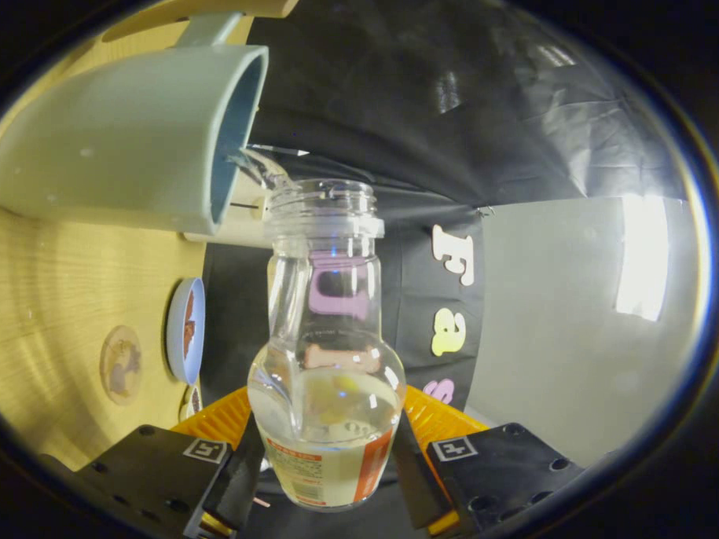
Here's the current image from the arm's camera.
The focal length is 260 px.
Input: How far off is the point at (502, 358) from whoever took this picture, in cm? Number only.
Output: 133.9
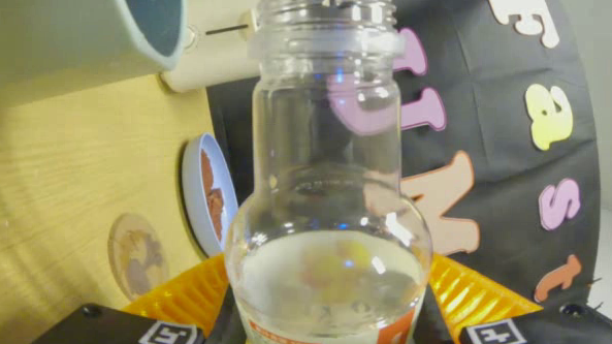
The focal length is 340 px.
Input: How far off is the point at (576, 272) from whoever took this picture, in cm? Number only.
Output: 102.4
